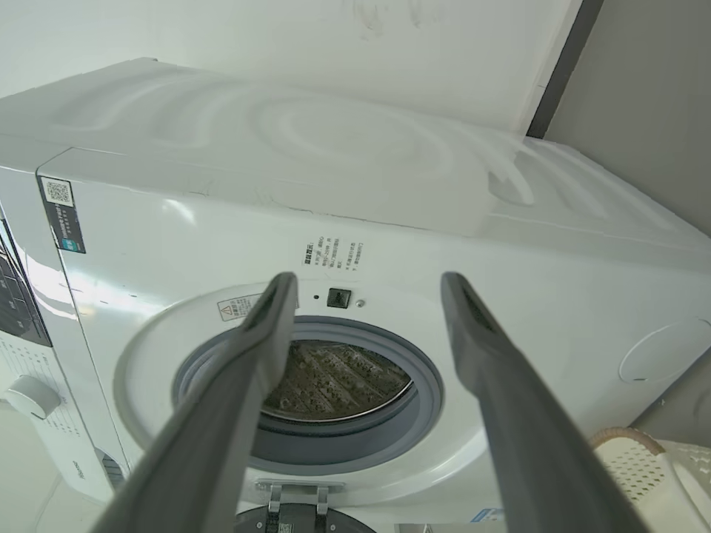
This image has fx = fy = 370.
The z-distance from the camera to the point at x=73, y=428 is 18.9 inches.
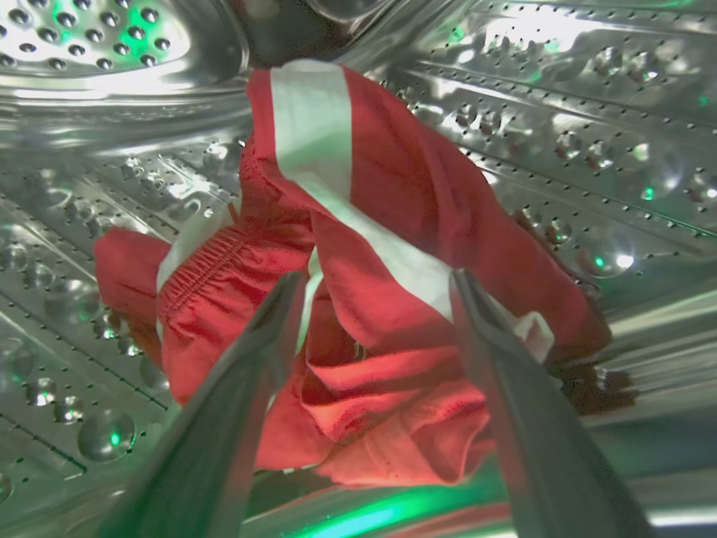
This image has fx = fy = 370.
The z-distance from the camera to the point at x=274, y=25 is 10.3 inches.
